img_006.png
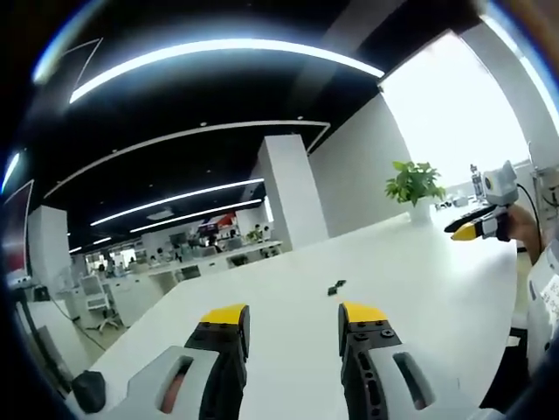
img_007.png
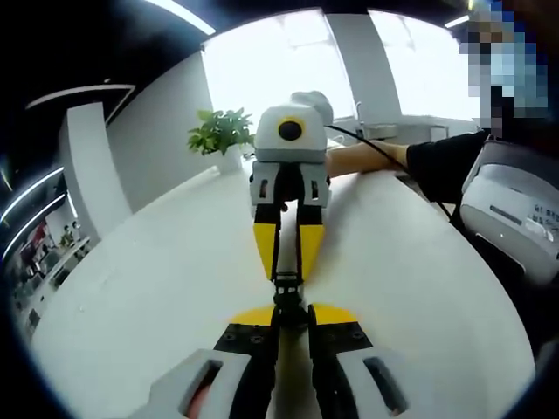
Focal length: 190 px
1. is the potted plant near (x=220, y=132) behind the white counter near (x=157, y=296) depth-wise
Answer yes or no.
Yes
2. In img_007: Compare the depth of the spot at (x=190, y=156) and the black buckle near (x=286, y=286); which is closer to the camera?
The black buckle near (x=286, y=286)
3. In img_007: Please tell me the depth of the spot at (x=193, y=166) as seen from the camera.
2.33 m
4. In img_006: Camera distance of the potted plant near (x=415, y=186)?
0.84 m
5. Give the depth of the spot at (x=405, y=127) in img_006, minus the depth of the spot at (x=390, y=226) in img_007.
1.75 m
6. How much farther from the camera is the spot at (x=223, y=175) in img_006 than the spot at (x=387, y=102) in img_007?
2.48 m
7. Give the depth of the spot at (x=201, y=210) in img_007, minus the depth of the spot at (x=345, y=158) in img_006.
-2.75 m
